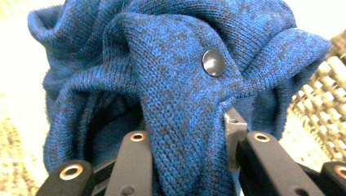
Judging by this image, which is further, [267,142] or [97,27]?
[97,27]

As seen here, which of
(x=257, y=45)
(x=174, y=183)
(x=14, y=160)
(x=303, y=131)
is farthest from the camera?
(x=303, y=131)

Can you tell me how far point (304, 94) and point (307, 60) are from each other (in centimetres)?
15.3

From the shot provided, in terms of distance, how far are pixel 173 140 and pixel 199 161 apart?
0.043 ft

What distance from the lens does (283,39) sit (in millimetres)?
83

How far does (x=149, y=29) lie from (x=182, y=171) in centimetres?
5.6

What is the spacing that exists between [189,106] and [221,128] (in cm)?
1.7

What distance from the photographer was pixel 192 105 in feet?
0.23

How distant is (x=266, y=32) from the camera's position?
8.3 cm

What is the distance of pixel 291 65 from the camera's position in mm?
80

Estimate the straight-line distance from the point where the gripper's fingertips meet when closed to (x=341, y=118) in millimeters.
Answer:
184

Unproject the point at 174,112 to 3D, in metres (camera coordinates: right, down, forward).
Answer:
(0.001, 0.005, 0.067)

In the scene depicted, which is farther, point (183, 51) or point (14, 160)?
point (14, 160)

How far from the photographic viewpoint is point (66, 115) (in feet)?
0.28

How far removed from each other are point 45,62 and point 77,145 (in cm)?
14.7

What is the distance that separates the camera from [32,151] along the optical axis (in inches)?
6.59

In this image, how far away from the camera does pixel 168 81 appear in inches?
2.68

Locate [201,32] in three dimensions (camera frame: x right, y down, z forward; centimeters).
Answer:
(1.2, -2.8, 7.6)

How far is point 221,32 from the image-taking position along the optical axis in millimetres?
86

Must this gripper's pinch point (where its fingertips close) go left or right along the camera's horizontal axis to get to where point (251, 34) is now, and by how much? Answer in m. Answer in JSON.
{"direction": "right", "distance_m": 0.031}

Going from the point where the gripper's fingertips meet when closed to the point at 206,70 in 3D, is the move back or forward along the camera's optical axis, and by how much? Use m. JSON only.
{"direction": "back", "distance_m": 0.038}

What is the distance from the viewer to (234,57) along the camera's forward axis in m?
0.08

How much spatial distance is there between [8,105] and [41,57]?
0.06 metres

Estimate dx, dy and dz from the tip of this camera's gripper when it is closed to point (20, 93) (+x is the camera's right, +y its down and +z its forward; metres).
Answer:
(-0.166, -0.012, 0.067)

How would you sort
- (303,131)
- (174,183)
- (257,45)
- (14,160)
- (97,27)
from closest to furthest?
(174,183) → (257,45) → (97,27) → (14,160) → (303,131)

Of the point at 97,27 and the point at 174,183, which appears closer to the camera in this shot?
the point at 174,183

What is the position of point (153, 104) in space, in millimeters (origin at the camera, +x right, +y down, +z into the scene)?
(-7, 2, 67)
